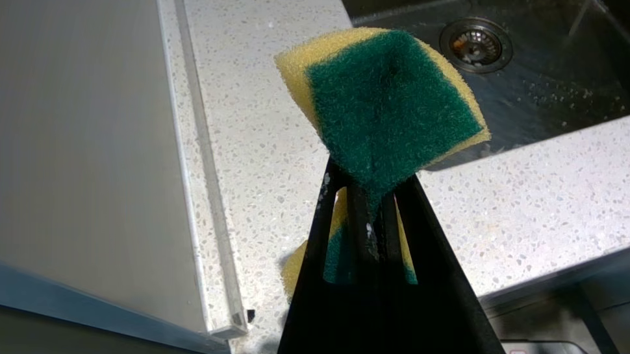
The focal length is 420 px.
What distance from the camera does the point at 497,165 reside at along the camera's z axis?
33.2 centimetres

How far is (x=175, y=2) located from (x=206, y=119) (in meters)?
0.099

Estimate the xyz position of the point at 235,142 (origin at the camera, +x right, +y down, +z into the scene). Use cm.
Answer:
(-6.3, -2.7, 33.7)

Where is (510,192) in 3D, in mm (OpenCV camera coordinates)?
(150, 12, 321)

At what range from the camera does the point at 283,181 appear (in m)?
0.324

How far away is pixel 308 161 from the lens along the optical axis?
33.2cm

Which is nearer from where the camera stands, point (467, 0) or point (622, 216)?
point (622, 216)

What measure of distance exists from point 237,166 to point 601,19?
2.268 feet

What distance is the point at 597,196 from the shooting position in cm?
31.9

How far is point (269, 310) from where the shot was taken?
0.286m

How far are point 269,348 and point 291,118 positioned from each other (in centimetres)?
17.5

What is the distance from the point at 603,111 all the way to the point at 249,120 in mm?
558

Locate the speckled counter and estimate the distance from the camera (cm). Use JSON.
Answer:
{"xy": [563, 191], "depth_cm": 32.2}

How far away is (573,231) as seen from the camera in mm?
307

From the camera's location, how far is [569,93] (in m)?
0.633

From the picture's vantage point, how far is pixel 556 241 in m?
0.303

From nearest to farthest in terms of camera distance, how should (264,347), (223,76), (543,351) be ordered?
1. (264,347)
2. (223,76)
3. (543,351)

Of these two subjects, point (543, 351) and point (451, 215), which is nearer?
point (451, 215)

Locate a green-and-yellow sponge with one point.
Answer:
(387,104)

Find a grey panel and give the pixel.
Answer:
(42,114)
